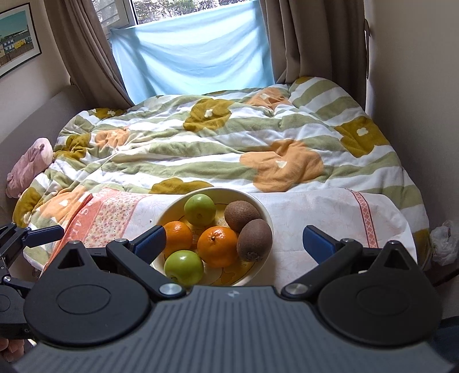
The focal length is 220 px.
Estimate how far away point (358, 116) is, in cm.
79.8
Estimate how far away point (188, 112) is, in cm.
107.1
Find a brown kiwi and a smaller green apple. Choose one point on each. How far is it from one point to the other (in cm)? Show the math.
Brown kiwi: pixel (255, 236), depth ≈ 26.5 cm
Smaller green apple: pixel (184, 266), depth ≈ 26.3 cm
Gap in the image plane ≈ 10.4 cm
Depth gap = 26.5 - 26.3 = 0.2 cm
Total distance = sqrt(gap in the image plane^2 + depth gap^2) = sqrt(10.4^2 + 0.2^2) = 10.4 cm
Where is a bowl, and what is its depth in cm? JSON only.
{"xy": [236, 275], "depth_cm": 28.8}
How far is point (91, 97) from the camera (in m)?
1.39
